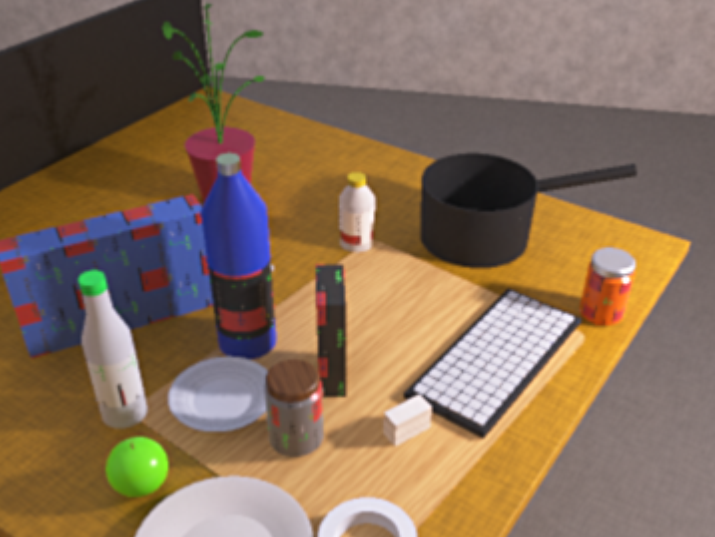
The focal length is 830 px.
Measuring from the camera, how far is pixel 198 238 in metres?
1.255

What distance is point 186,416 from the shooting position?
112.0 centimetres

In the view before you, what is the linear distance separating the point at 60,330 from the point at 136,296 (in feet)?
0.389

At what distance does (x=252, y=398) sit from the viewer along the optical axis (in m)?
1.160

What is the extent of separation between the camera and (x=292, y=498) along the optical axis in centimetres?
100.1

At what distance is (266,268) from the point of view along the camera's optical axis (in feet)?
3.814

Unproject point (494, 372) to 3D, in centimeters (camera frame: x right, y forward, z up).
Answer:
(19.7, 118.6, -15.0)

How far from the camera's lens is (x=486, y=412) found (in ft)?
3.677

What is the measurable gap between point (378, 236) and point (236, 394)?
456mm

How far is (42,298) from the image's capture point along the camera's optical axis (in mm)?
1189

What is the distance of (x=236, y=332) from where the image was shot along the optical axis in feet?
3.931

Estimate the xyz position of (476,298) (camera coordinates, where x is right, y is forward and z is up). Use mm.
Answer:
(194, 1350, -50)

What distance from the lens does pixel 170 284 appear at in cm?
127.6

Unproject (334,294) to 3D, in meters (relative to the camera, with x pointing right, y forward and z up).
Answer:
(-0.030, 1.085, -0.035)
